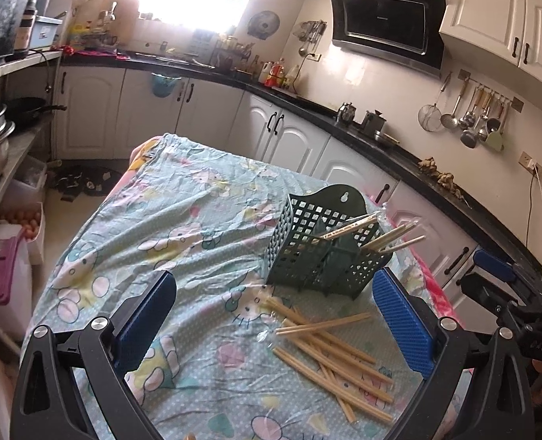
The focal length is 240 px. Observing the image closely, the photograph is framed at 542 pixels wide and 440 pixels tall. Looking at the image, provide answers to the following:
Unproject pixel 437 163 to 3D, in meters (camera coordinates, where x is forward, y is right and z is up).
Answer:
(1.105, 0.937, 0.308)

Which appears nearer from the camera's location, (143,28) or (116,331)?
(116,331)

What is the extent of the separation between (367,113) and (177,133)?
1203 mm

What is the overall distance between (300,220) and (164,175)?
0.318 meters

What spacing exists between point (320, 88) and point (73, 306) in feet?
6.398

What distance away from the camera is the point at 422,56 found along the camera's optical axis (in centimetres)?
94.4

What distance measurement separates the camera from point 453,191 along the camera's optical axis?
3.091ft

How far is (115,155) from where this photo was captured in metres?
1.267

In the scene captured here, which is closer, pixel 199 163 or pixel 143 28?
pixel 199 163

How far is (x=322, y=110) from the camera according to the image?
1.333 meters

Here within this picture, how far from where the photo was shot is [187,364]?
0.212 m

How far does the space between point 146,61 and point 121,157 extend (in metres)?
0.622

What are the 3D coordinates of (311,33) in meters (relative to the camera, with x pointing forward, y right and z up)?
(1.625, 0.355, 1.620)

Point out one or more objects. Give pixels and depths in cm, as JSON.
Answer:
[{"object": "green holder", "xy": [326, 253], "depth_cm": 33.0}, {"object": "worktop", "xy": [193, 233], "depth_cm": 38.0}]

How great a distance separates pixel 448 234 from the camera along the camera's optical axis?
67.1cm

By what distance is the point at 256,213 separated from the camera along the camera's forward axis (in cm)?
49.9

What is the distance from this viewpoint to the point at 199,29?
1422 millimetres

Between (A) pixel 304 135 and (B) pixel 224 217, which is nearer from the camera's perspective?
(B) pixel 224 217
